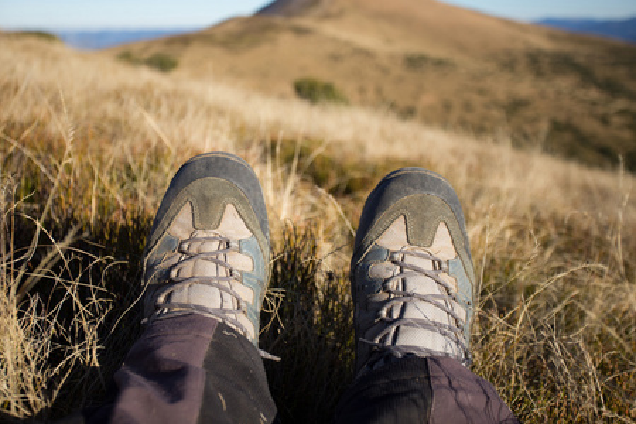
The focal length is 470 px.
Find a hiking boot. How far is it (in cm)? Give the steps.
Location: (411, 272)
Edges: (410, 354), (414, 168)
Size in the image = sqrt((414 - 410)**2 + (354 - 168)**2) = 186 px
Actual size ~ 17.0 cm
Distance = focal length * actual size / size in the image = 470 * 17.0 / 186 = 43.0 cm
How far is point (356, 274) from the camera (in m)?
0.43
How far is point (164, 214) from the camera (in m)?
0.44
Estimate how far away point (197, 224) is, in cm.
44.2
